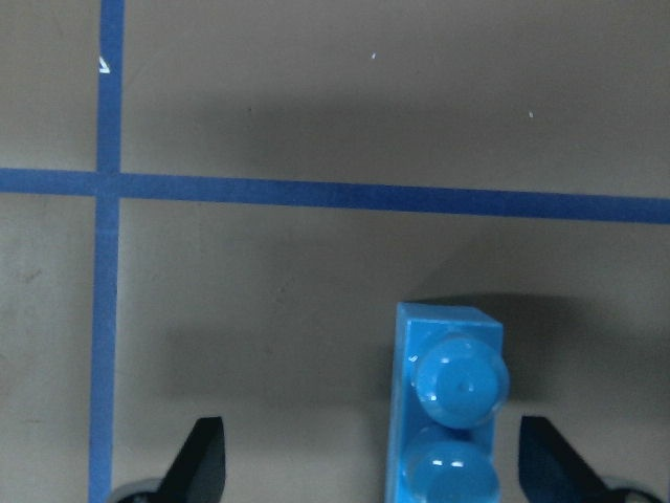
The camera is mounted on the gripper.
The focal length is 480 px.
(1) the depth at point (586,250)?
A: 35 cm
B: 5 cm
C: 18 cm
D: 10 cm
Solution: C
(2) Compute the depth of point (486,195) in camera coordinates.
A: 18 cm
B: 30 cm
C: 11 cm
D: 7 cm
Solution: A
(3) Tell me the distance from the viewpoint to point (93,387).
A: 19 cm
B: 12 cm
C: 8 cm
D: 29 cm
Solution: A
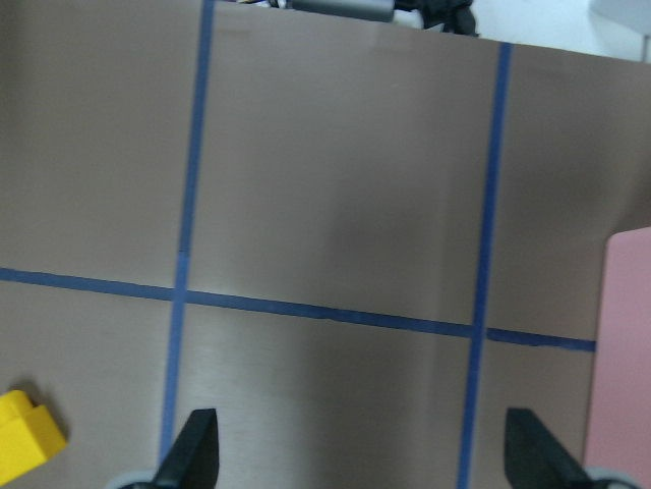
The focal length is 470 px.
(4) the depth at point (21,307)?
A: 17 cm
B: 25 cm
C: 37 cm
Solution: C
(5) Compute the depth of point (140,307) in camera coordinates.
A: 5 cm
B: 19 cm
C: 38 cm
D: 9 cm
Solution: C
(6) Tell me the distance from the viewpoint to point (229,288).
A: 20 cm
B: 70 cm
C: 38 cm
Solution: C
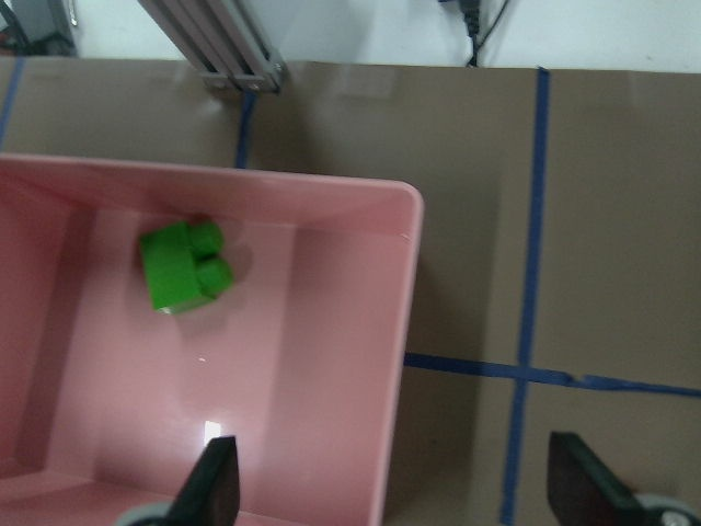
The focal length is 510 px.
(7) the depth at point (371,255)?
A: 76 cm
B: 21 cm
C: 11 cm
D: 40 cm
Solution: D
(8) Compute the depth of point (653,499) in camera coordinates.
A: 20 cm
B: 34 cm
C: 56 cm
Solution: B
(9) Tell me the distance from the viewpoint to point (264,202).
A: 55 cm
B: 36 cm
C: 126 cm
D: 83 cm
Solution: B
